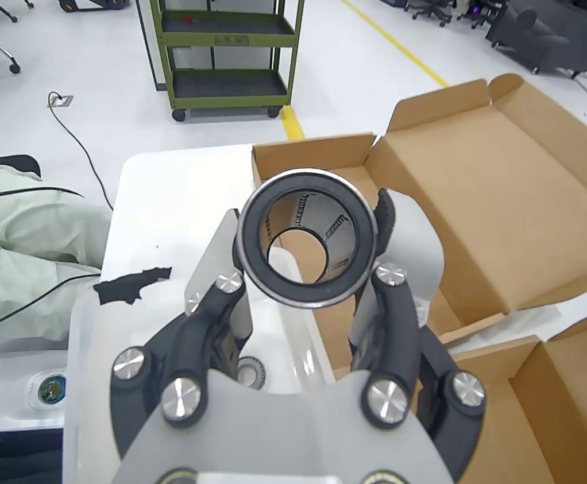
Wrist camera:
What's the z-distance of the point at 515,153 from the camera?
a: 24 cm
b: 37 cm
b
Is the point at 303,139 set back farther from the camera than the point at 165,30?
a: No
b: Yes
a
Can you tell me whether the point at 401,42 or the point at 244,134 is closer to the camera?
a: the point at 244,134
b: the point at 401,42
a
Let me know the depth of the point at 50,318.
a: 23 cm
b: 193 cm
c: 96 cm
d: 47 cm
d
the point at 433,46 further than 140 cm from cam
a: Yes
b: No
a
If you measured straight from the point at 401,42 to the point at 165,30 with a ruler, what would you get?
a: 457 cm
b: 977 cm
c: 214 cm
c
